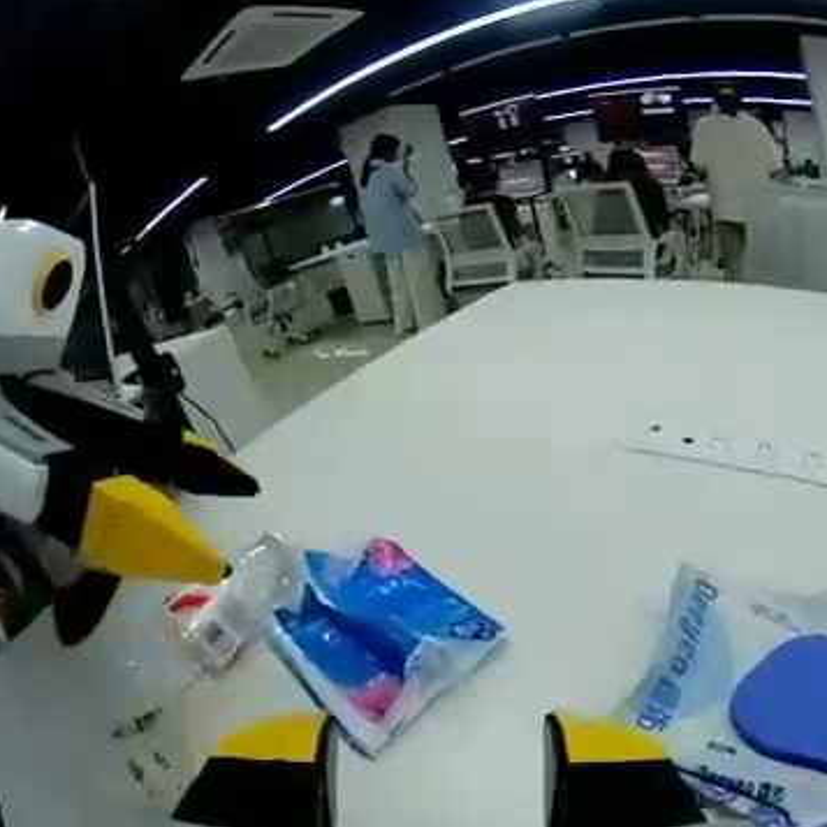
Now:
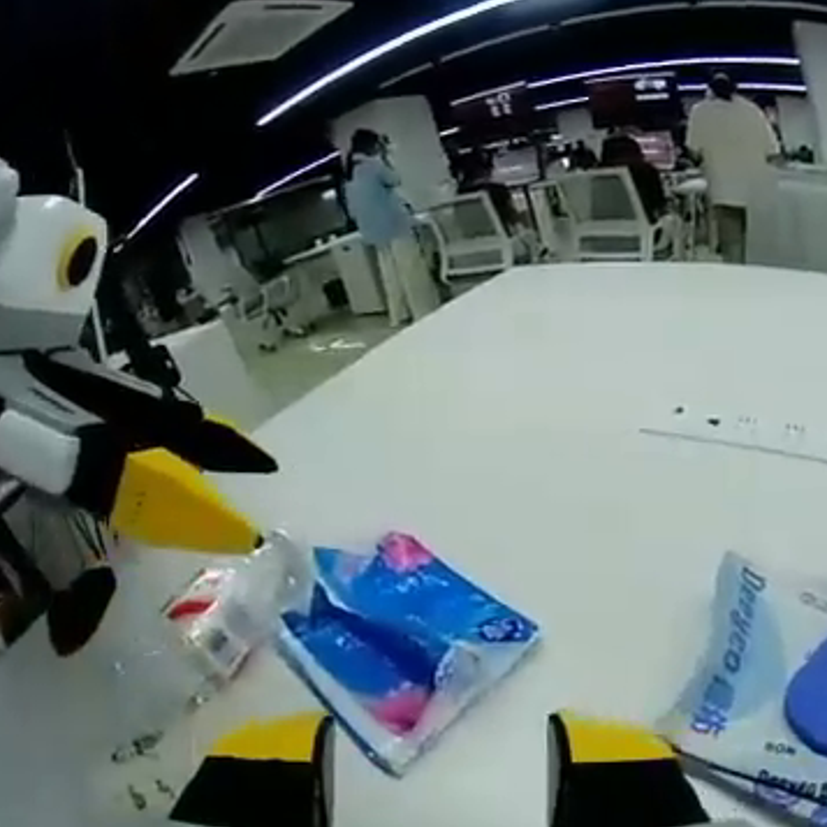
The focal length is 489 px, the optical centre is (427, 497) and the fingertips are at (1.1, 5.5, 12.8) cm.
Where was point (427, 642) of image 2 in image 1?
[402, 639]
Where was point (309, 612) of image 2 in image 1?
[299, 610]
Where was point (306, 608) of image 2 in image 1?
[297, 606]
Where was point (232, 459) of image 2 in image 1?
[214, 481]
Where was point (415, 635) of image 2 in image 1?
[393, 632]
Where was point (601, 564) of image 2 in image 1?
[567, 571]
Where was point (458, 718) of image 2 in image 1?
[426, 708]
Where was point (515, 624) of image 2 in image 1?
[483, 625]
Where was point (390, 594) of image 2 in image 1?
[373, 595]
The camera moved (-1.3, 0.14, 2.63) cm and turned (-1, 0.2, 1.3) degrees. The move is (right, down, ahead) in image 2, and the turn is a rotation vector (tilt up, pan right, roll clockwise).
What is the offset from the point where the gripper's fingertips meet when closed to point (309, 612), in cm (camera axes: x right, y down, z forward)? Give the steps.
In image 1: (299, 610)
Lens distortion: small
Without the rotation = (299, 610) rotated by (1, -0.2, -1.3) degrees = (300, 604)
Disparity in x = 300 - 309 = -9 px, too small to triangulate
Depth ~ 29.0 cm
Right of the camera ~ -7.3 cm
Down from the camera ~ 7.1 cm
From the fingertips = (right, down, depth) - fingertips = (-7.3, 7.1, 29.0) - (1.1, 5.5, 12.8) = (-8.4, 1.6, 16.2) cm
Between the fingers? no
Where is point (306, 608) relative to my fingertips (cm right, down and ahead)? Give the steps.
In image 1: (297, 606)
Lens distortion: small
Without the rotation = (297, 606) rotated by (1, -0.2, -1.3) degrees = (298, 600)
Disparity in x = 298 - 306 = -8 px, too small to triangulate
Depth ~ 29.1 cm
Right of the camera ~ -7.5 cm
Down from the camera ~ 6.9 cm
From the fingertips = (right, down, depth) - fingertips = (-7.5, 6.9, 29.1) - (1.1, 5.5, 12.8) = (-8.6, 1.4, 16.3) cm
Between the fingers? no
